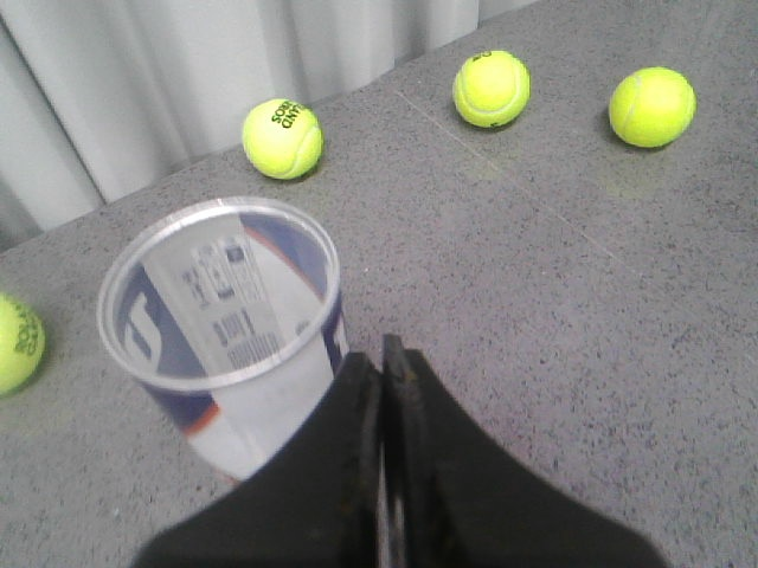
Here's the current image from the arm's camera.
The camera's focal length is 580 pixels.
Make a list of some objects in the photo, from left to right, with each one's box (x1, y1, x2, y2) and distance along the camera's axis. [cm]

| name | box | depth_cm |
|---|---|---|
| yellow tennis ball | [0, 293, 45, 396] | 37.5 |
| white plastic cup | [97, 198, 348, 480] | 24.4 |
| yellow tennis ball | [242, 98, 323, 180] | 47.6 |
| yellow tennis ball | [452, 51, 531, 128] | 50.7 |
| yellow tennis ball | [609, 67, 696, 148] | 47.6 |

